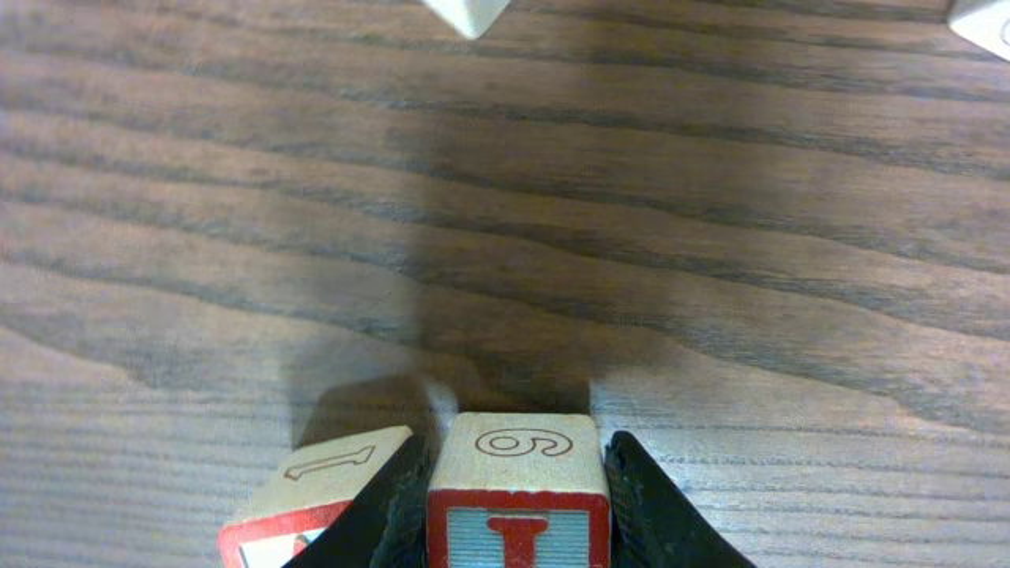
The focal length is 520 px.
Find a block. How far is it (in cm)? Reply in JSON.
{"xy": [516, 491], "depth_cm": 7.8}
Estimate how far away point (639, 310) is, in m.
0.110
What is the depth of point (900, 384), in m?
0.110
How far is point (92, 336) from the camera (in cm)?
11.6
